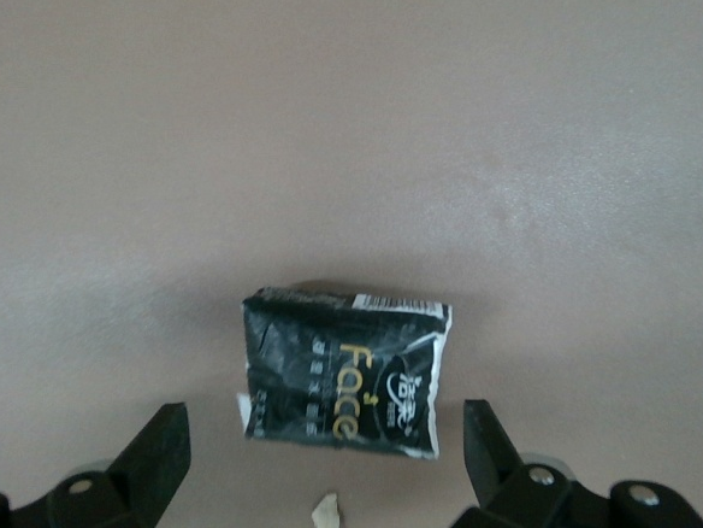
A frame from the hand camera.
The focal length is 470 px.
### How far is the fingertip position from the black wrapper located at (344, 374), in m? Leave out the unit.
0.016

